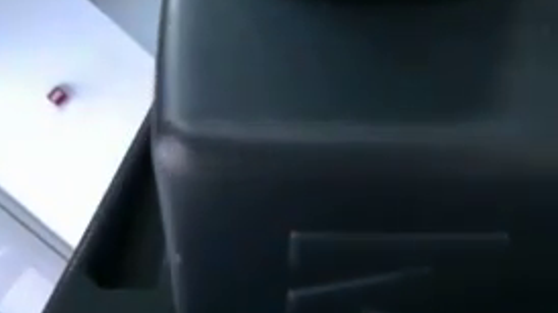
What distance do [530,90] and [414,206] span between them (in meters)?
0.013

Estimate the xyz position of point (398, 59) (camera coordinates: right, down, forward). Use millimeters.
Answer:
(10, -8, 54)

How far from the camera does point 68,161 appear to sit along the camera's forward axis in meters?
4.135

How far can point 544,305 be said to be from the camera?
6.2 centimetres

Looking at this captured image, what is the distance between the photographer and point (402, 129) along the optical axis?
0.162 feet

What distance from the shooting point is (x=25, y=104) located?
13.318 feet

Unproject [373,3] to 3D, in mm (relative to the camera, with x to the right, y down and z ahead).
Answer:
(8, -13, 58)

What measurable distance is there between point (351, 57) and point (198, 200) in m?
0.017

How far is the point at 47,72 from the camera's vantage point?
4.068 m

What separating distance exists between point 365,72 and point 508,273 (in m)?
0.022

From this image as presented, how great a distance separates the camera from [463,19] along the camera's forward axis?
57mm

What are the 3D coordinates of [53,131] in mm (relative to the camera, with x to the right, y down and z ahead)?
(-1407, -159, 4102)

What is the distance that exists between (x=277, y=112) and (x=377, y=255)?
0.60 inches

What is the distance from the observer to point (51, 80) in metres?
4.076

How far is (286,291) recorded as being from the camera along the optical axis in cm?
5.9

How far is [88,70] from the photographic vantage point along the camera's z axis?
4.111 m

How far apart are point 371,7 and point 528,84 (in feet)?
0.048
